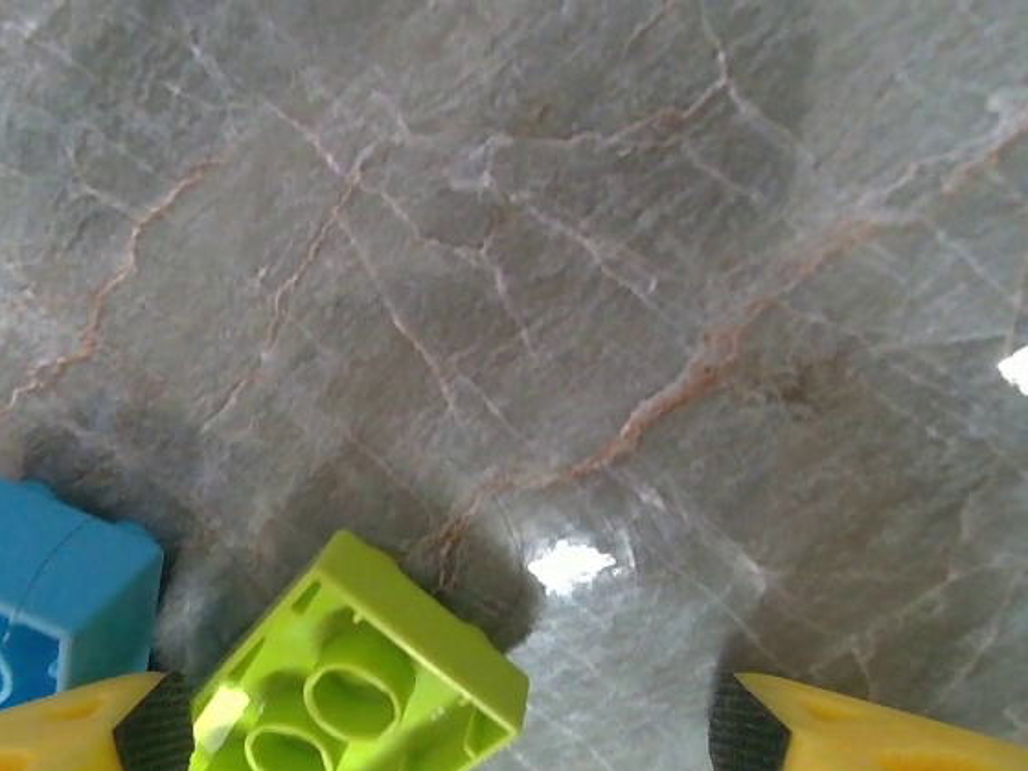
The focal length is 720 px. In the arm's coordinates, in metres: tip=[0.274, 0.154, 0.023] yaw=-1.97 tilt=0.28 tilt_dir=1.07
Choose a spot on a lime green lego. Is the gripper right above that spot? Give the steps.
Lime green lego: at (359, 700)
Going straight down, the gripper lands at: (450, 706)
Gap right in the image: about -0.012 m
Gap up in the image: about 0.000 m
Image right, in the arm's axes = (cos(yaw), sin(yaw)) = (cos(-1.97), sin(-1.97)) = (-0.389, -0.921)
Image up, in the arm's axes = (-sin(yaw), cos(yaw)) = (0.921, -0.389)
Move = gap right * image right + gap up * image up = -0.012 * (-0.389, -0.921) + 0.000 * (0.921, -0.389) = (0.005, 0.011) m
Goal = tip + move = (0.274, 0.154) + (0.005, 0.011) = (0.279, 0.165) m
Length of the move = sqrt(0.005^2 + 0.011^2) = 0.012 m
Lined up (within 0.02 m)? 0.012 < 0.02, so yes
